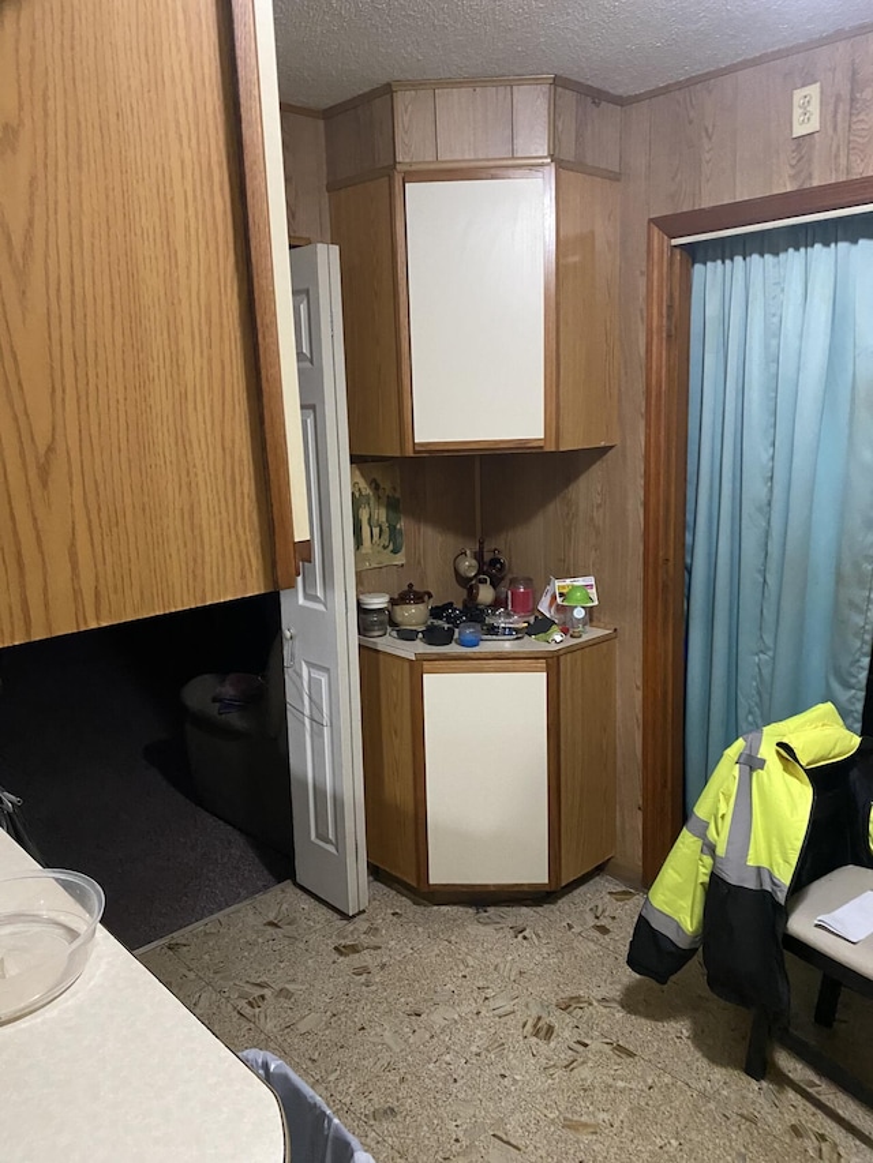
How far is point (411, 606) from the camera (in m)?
3.127
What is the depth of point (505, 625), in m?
3.041
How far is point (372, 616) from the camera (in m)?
3.070
